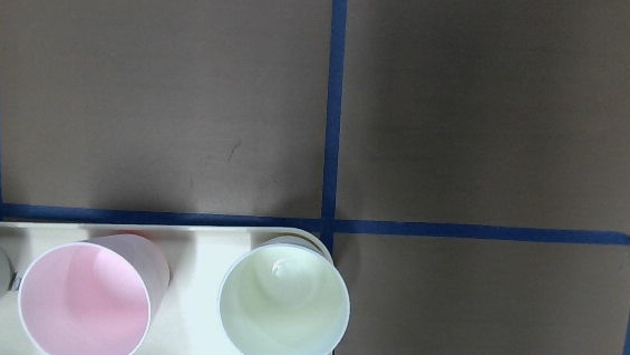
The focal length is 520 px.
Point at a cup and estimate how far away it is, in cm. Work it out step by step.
Position in the image: (91, 294)
Edge pixels: (29, 266), (150, 322)
Span in the image = sqrt((150 - 29)^2 + (322 - 266)^2) = 133 px
Physical span ≈ 8.9 cm
Distance = focal length * physical span / span in the image = 520 * 8.9 / 133 = 34.8 cm
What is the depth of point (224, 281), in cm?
29.9
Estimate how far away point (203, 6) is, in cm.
35.0
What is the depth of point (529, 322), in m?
0.394
